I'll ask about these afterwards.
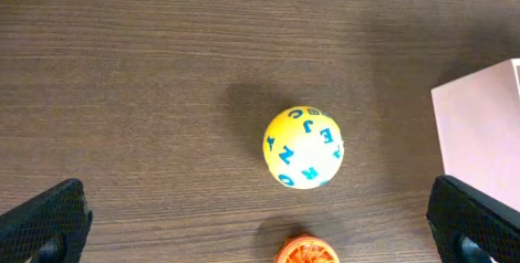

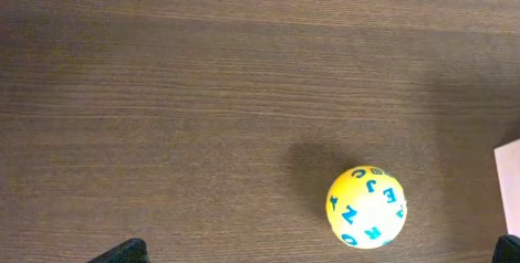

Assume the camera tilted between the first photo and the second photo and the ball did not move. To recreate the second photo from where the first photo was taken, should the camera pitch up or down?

up

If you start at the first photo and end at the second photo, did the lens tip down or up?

up

